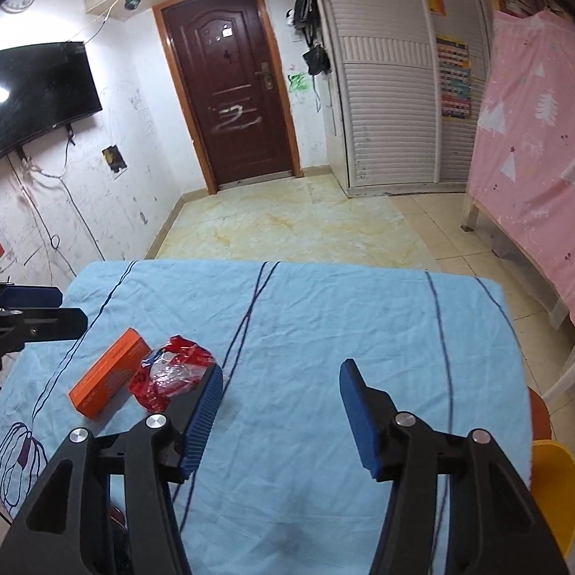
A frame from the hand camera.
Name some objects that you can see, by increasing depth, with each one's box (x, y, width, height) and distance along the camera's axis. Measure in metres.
red plastic bag: [129, 335, 86, 78], 0.181 m
orange box: [69, 328, 81, 90], 0.197 m

